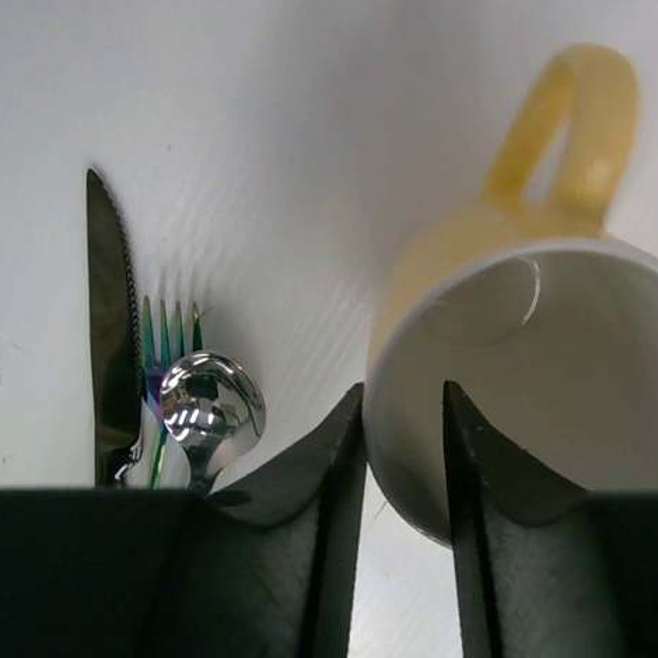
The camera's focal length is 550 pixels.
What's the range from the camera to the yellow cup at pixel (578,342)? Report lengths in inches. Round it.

Maybe 7 inches.

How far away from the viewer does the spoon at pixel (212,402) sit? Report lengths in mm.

194 millimeters, roughly.

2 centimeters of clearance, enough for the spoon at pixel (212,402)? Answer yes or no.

No.

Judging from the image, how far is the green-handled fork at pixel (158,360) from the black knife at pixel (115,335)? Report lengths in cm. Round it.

Just about 2 centimeters.

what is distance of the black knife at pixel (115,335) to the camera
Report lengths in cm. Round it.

I'd estimate 21 centimeters.

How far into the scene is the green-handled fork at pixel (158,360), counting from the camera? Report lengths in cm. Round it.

21 centimeters from the camera.

